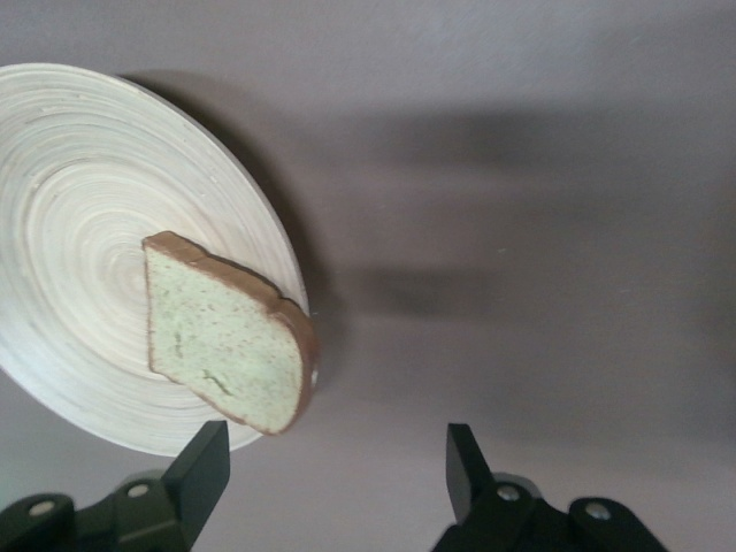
Query: Tell me whether the plate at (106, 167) is above or below the gripper axis in the wrist view, and how far. (in m) Roughly is fine.
Result: 0.12 up
Query: How far in front of the tool tip does the plate sit along the gripper's pointing direction, ignoring sideways offset (m)? Roughly is fine. Digits only.
Result: 0.16
Query: Robot, how far up or down in your own frame do you need to shift to line up with the crust (m)? Roughly is fine.
Result: 0.05 up
